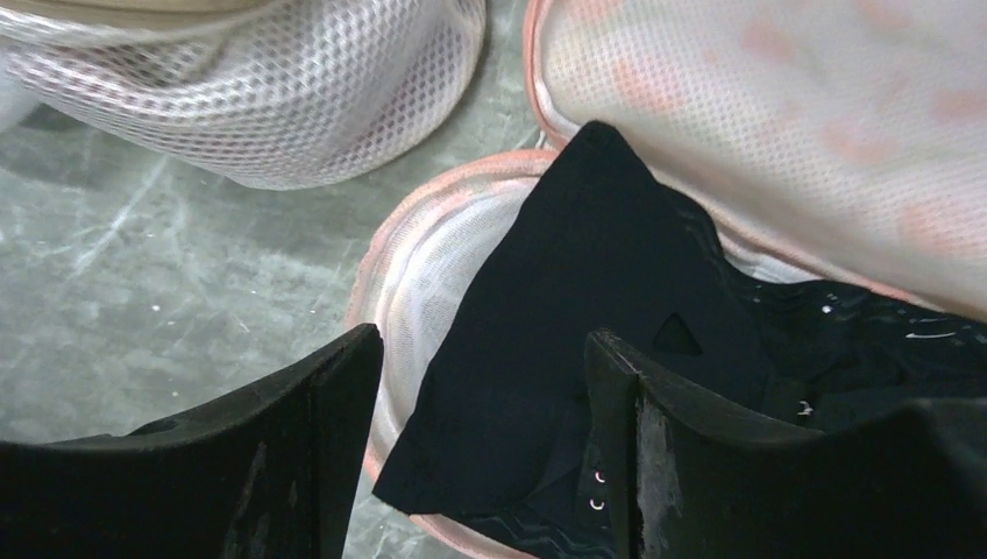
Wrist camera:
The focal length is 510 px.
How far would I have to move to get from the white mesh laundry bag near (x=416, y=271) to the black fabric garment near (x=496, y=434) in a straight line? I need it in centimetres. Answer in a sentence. It's about 7.2 centimetres.
